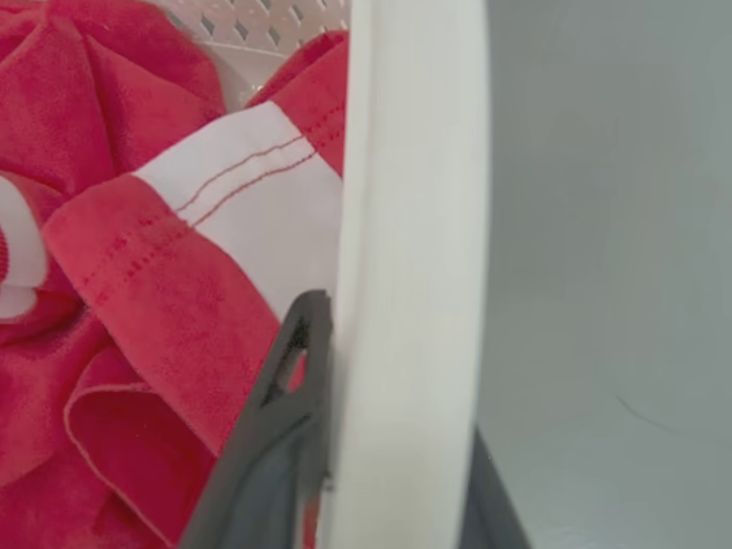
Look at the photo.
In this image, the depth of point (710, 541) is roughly 21.3 cm.
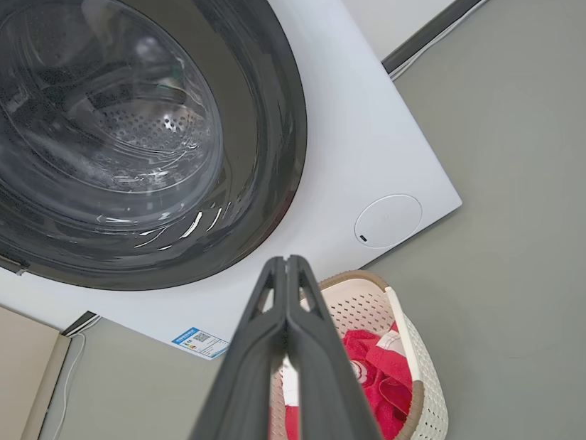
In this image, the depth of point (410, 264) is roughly 62.7 cm.
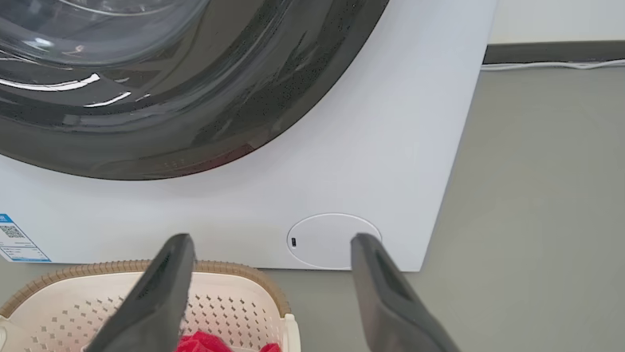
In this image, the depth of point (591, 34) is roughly 105.0 cm.
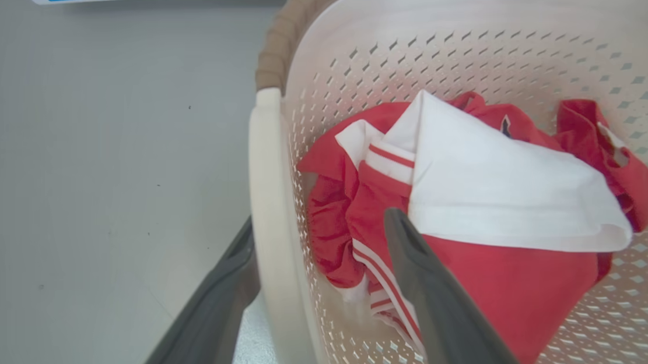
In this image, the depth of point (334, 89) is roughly 17.9 cm.
